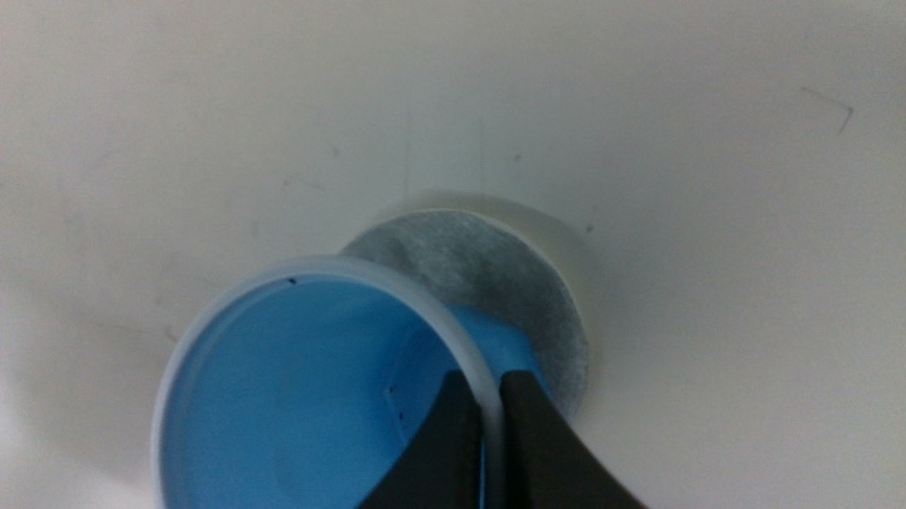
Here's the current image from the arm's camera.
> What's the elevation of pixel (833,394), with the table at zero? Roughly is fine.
approximately 0 inches
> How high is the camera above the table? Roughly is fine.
approximately 7 inches
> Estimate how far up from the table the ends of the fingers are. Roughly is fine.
approximately 3 inches
